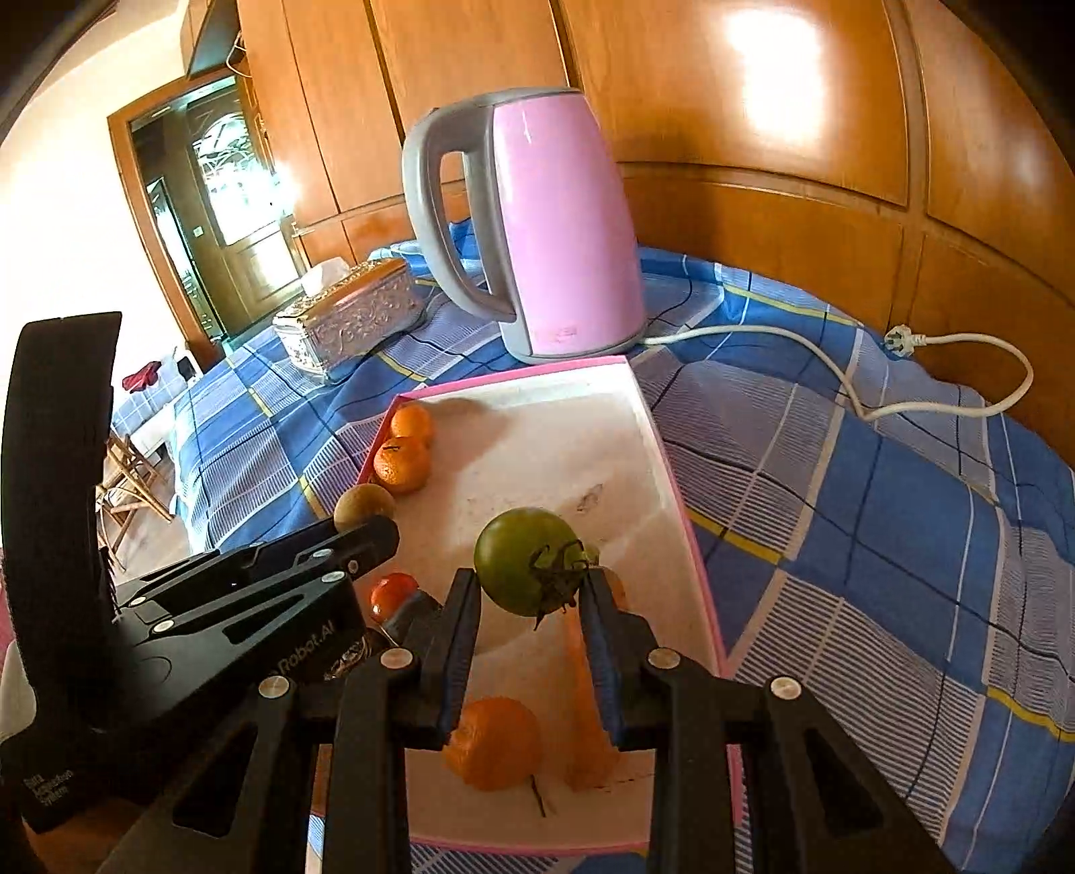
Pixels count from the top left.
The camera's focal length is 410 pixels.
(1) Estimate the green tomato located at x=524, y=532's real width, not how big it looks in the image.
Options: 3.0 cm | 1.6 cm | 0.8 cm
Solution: 3.0 cm
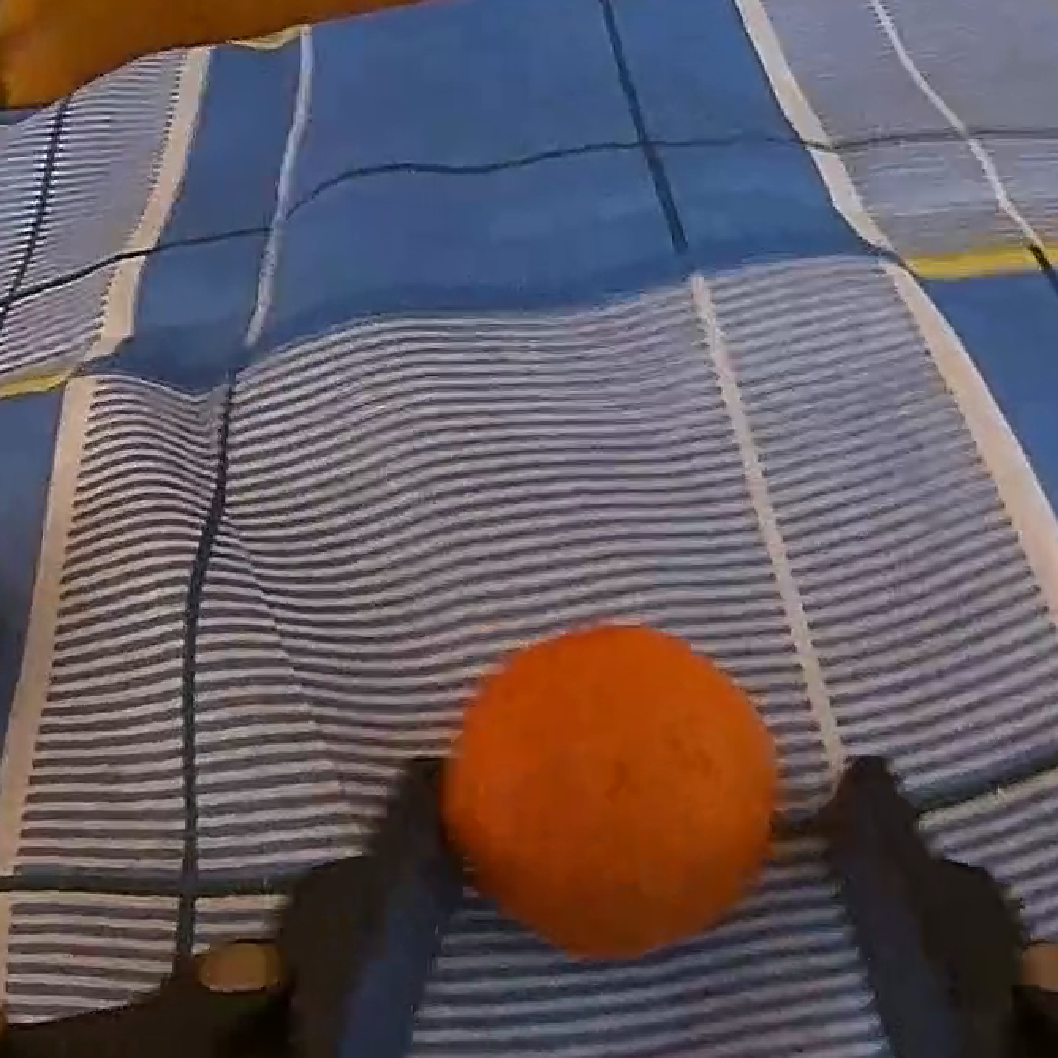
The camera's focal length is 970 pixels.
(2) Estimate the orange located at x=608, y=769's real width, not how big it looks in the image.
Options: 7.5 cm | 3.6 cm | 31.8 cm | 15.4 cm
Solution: 3.6 cm
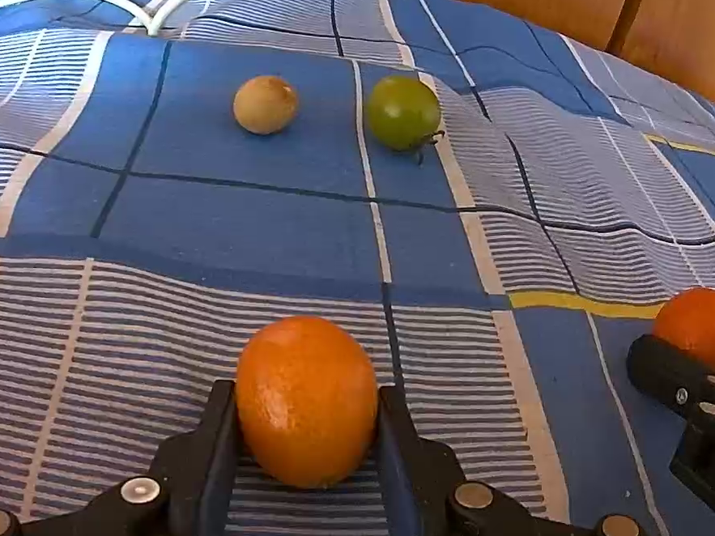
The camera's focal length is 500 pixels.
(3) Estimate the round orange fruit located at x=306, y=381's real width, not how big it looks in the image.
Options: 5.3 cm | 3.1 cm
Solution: 3.1 cm
